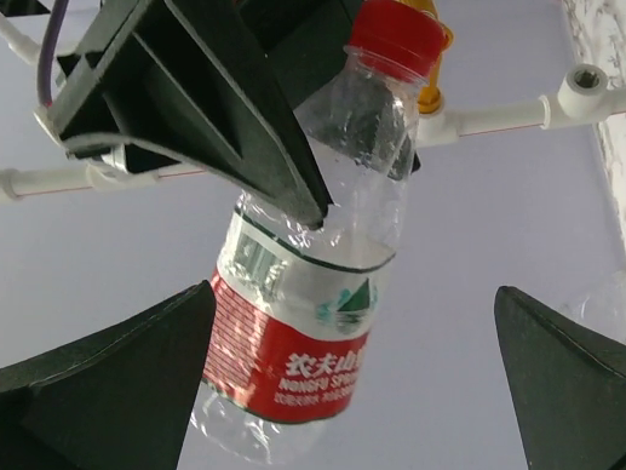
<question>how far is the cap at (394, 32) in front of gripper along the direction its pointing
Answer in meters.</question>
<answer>0.068m.</answer>
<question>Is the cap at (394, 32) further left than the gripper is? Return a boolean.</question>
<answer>False</answer>
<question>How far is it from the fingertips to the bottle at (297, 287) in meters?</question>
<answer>0.021m.</answer>
